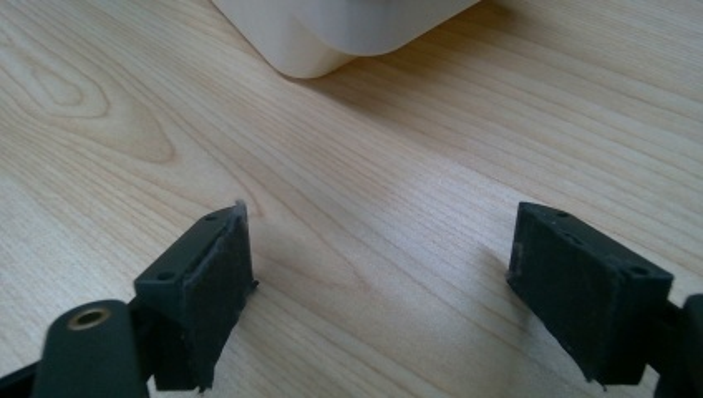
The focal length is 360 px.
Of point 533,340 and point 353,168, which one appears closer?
point 533,340

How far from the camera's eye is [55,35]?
16.5cm

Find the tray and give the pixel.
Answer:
(332, 27)

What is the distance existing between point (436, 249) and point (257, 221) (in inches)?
2.32

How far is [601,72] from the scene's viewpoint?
0.151 metres

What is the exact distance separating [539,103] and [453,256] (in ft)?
0.249

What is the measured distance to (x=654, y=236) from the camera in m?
0.117

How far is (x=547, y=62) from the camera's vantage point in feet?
0.504

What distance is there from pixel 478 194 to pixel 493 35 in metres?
0.085

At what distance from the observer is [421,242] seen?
116 millimetres

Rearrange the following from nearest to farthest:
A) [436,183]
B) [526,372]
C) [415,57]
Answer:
1. [526,372]
2. [436,183]
3. [415,57]

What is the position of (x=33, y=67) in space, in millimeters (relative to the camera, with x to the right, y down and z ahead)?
(-137, -57, 155)

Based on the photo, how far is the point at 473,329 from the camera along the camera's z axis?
104mm

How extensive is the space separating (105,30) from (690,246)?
0.814ft

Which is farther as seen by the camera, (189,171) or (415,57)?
(415,57)

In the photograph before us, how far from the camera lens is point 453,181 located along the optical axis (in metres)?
0.126

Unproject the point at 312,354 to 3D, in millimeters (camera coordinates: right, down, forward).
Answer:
(-11, 43, 100)

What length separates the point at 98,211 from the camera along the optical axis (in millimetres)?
121
